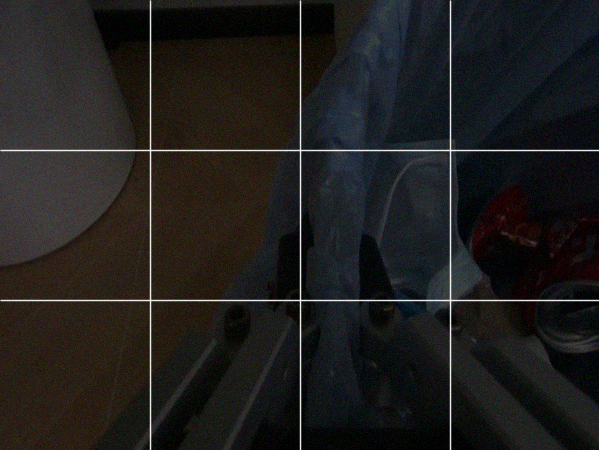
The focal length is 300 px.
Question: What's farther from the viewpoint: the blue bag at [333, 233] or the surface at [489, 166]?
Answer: The surface at [489, 166].

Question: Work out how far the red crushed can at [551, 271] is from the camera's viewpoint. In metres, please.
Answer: 0.184 m.

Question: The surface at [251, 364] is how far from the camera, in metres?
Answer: 0.073 m.

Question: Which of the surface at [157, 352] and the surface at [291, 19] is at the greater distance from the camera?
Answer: The surface at [291, 19].

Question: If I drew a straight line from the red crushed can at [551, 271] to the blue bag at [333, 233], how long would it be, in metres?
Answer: 0.171 m.

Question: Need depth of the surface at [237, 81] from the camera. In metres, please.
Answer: 0.745 m.

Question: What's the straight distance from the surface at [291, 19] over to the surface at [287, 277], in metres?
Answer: 0.829 m.

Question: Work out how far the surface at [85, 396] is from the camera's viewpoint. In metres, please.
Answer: 0.426 m.

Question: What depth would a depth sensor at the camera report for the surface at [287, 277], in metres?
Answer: 0.103 m.

